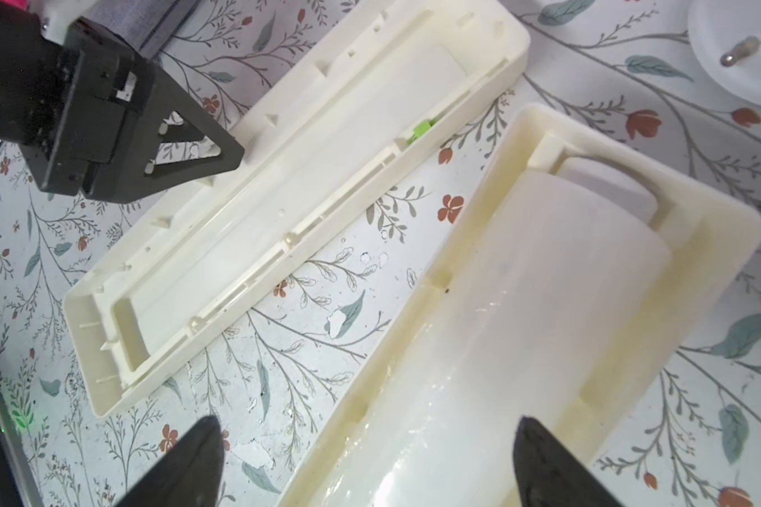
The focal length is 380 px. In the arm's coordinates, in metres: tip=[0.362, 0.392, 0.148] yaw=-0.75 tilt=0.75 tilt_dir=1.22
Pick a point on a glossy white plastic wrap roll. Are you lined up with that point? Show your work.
Glossy white plastic wrap roll: pixel (501, 358)
Going straight down, the gripper lands at: (421, 395)
Offset right in the picture ≈ 0.032 m
Offset up in the picture ≈ 0.014 m
Picture right, in the arm's axes = (cos(yaw), sin(yaw)) = (cos(-0.75), sin(-0.75)) = (0.732, -0.682)
Picture up, in the arm's axes = (-sin(yaw), cos(yaw)) = (0.682, 0.732)
Move = offset right * picture right + offset up * picture up = 0.032 * (0.732, -0.682) + 0.014 * (0.682, 0.732) = (0.033, -0.012) m
Goal = tip + move = (0.362, 0.392) + (0.033, -0.012) = (0.395, 0.380) m
Distance to move = sqrt(0.033^2 + (-0.012)^2) = 0.035 m
Lined up (within 0.02 m)? 0.035 >= 0.02, so no
